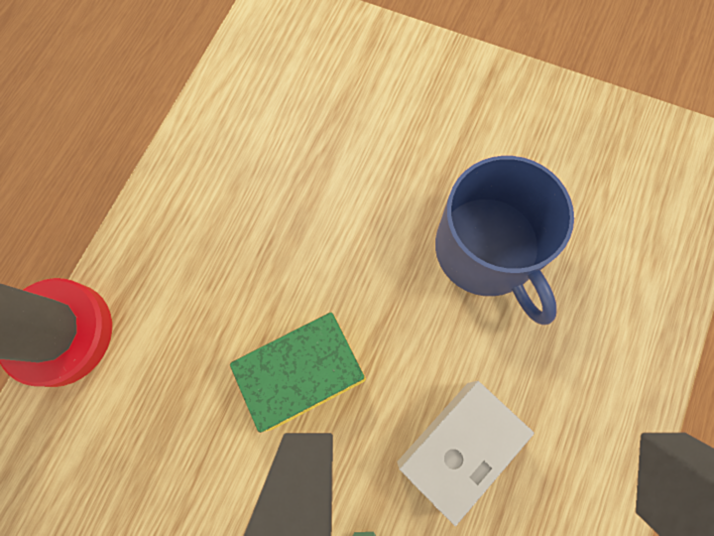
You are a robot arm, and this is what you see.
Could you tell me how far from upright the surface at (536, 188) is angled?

0°.

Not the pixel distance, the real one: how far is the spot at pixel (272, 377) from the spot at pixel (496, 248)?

21 cm.

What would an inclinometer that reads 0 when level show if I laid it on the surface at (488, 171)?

90°.

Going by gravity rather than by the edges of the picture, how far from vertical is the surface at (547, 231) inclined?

0°.

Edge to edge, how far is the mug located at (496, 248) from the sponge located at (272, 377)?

10 cm.

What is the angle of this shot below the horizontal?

75°.

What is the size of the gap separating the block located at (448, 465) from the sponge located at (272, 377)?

6 cm.

